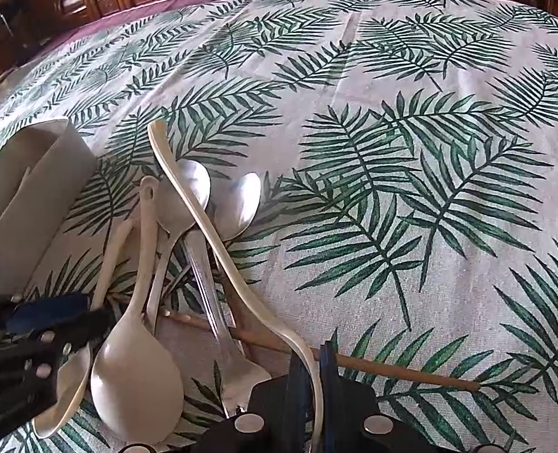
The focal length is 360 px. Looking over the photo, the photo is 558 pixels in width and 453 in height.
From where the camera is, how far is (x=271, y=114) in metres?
0.29

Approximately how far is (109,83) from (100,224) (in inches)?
11.06

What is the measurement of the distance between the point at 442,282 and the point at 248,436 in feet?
0.46

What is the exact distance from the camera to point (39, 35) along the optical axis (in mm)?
1506

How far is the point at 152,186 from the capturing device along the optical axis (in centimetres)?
25.0

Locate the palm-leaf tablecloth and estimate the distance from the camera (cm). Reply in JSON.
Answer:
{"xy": [432, 173], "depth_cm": 22.0}

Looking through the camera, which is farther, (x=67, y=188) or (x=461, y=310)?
(x=67, y=188)

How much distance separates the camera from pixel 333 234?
207 mm

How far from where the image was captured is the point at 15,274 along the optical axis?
231mm

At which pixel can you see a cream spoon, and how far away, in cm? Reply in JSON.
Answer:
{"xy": [221, 230], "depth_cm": 22.4}

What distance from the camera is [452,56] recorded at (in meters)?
0.31

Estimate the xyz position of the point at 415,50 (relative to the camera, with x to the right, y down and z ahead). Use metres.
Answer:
(0.134, -0.186, 0.325)

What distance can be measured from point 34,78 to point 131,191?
0.66 m

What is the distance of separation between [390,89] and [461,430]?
26.3 cm

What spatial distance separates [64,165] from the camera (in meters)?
0.27

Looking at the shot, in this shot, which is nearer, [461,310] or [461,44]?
[461,310]

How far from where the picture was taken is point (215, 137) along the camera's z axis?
29.0 centimetres

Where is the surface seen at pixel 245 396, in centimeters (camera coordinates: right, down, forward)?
(-1.7, 7.9, 15.7)

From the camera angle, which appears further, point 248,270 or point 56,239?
point 56,239
